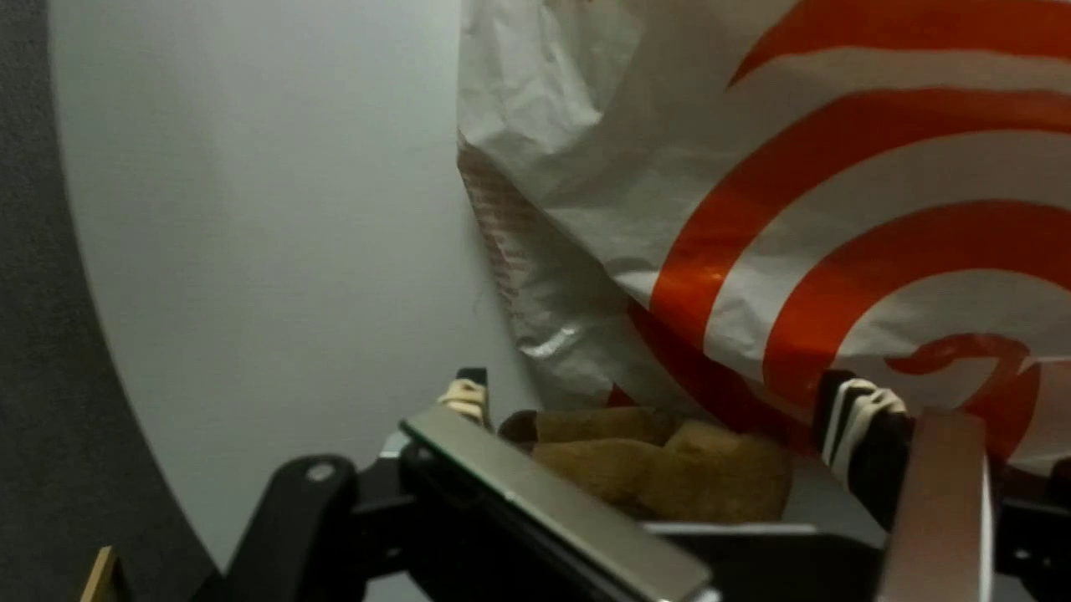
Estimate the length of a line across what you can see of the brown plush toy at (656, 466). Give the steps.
Real size ≈ 12.1 cm
Edge pixels: (501, 424), (786, 501)
Apparent size = √((786 - 501)² + (501 - 424)²) = 295 px
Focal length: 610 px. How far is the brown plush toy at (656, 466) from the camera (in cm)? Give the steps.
Distance from the camera = focal length · real size / apparent size = 610 · 12.1 / 295 = 25.0 cm
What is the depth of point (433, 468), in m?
0.108
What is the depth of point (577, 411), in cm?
26.9
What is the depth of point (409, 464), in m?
0.109
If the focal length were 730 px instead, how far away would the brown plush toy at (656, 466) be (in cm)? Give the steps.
Distance from the camera = focal length · real size / apparent size = 730 · 12.1 / 295 = 29.9 cm
